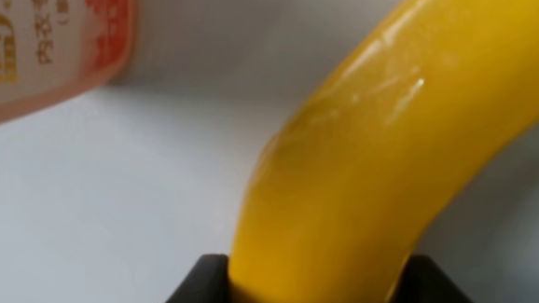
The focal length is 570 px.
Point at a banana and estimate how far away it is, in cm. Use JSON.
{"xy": [387, 149], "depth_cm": 9.3}
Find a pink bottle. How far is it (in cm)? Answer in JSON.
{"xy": [61, 0], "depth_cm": 10.0}
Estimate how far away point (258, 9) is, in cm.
11.8
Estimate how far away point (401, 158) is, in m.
0.093
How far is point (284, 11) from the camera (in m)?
0.117
